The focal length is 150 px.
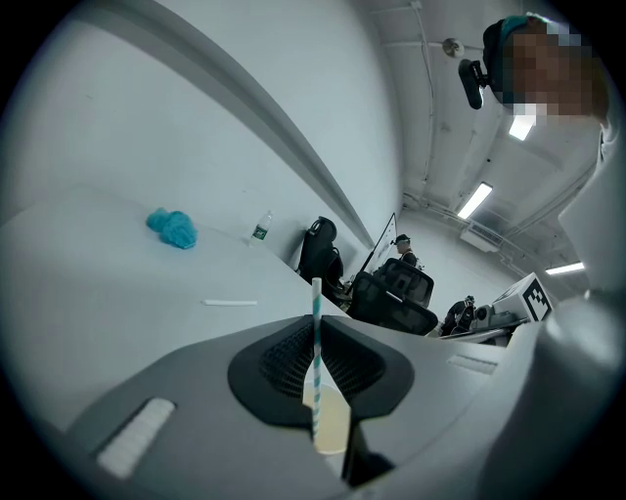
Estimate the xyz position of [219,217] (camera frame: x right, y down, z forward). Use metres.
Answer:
(-0.572, -0.189, 0.793)

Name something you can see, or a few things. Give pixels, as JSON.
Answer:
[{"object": "teal-and-white striped straw", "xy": [317, 356]}]

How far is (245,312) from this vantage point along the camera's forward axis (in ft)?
0.99

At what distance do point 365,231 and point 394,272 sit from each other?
192.6cm

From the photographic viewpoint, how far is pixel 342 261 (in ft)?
8.81

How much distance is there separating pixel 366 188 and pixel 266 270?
5.448ft

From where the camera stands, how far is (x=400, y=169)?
2.49 metres

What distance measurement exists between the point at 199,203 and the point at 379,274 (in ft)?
3.65

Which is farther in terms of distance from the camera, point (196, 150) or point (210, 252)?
point (196, 150)

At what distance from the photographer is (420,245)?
3.76 m

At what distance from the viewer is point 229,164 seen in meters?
0.69

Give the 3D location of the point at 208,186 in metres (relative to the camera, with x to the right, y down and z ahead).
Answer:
(-0.573, -0.340, 0.666)

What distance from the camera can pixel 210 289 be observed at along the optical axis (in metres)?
0.30

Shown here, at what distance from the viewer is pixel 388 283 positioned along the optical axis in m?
0.75

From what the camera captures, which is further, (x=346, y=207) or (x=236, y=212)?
(x=346, y=207)

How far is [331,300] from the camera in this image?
4.042ft

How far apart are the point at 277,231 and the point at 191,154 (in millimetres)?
812

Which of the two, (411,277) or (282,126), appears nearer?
(411,277)
